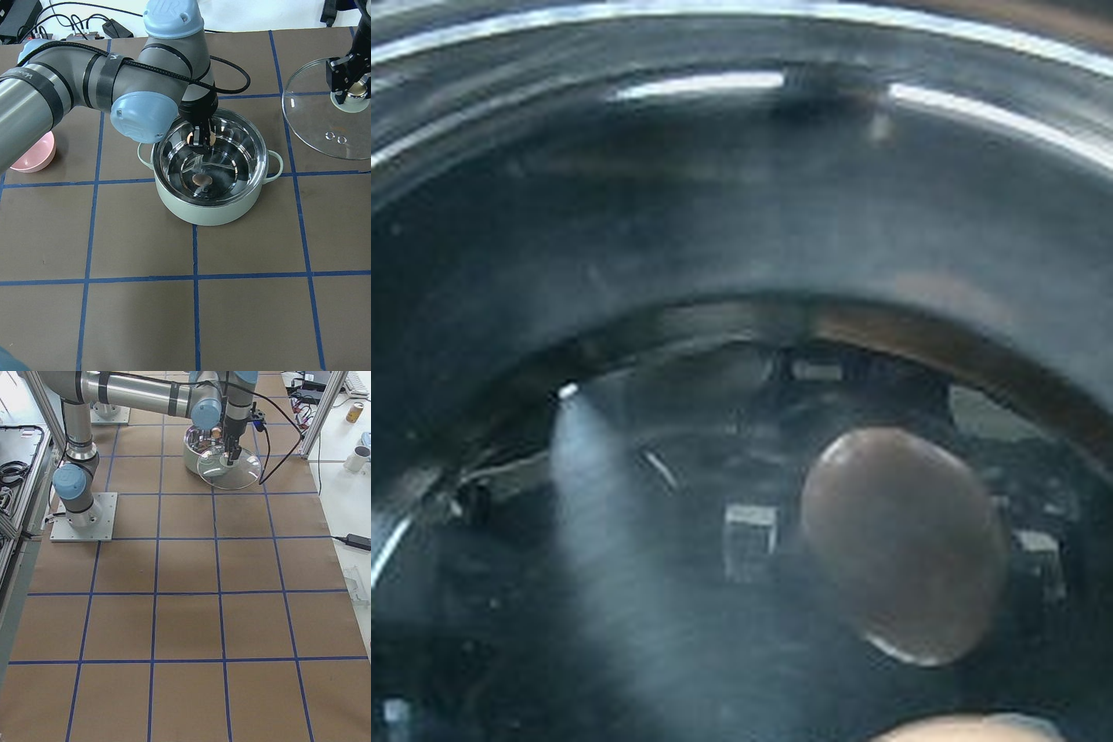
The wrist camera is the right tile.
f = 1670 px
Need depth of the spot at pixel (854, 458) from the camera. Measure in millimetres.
Around 231 millimetres.

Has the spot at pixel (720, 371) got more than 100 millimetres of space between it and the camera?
yes

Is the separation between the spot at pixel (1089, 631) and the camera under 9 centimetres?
no

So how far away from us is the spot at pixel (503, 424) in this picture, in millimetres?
Looks like 234 millimetres.

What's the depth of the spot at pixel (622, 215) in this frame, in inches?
Roughly 8 inches.

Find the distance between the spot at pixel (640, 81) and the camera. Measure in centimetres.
19 centimetres or so.

